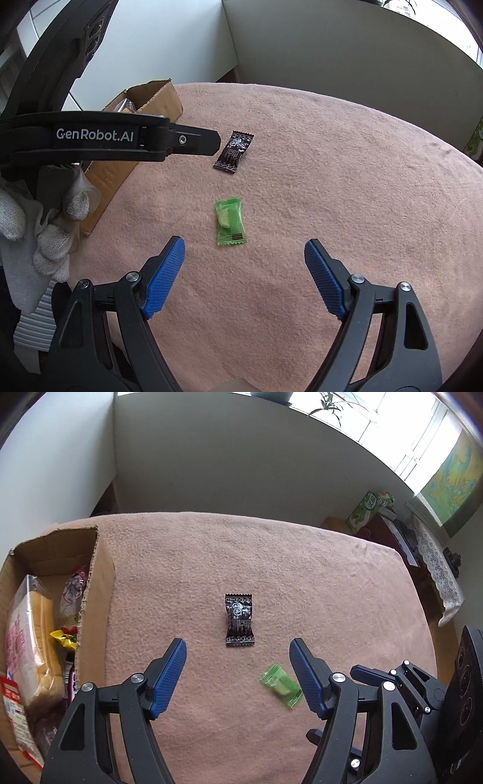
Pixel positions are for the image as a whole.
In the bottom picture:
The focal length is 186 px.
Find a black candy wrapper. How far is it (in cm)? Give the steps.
Position in the image: (239, 620)
Endpoints: (239, 594), (240, 645)
Size in pixels = sqrt((240 - 239)^2 + (645 - 594)^2) = 51 px
Physical size ≈ 5.2 cm
Distance = focal length * physical size / size in pixels = 186 * 5.2 / 51 = 19.0 cm
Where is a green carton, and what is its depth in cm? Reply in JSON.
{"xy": [364, 511], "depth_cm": 72.6}
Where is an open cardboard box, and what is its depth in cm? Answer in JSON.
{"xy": [90, 585], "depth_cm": 10.7}
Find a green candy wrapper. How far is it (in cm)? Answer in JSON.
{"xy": [280, 684], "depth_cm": 16.0}
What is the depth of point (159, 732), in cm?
11.6
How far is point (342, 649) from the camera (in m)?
0.20
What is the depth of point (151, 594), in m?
0.18
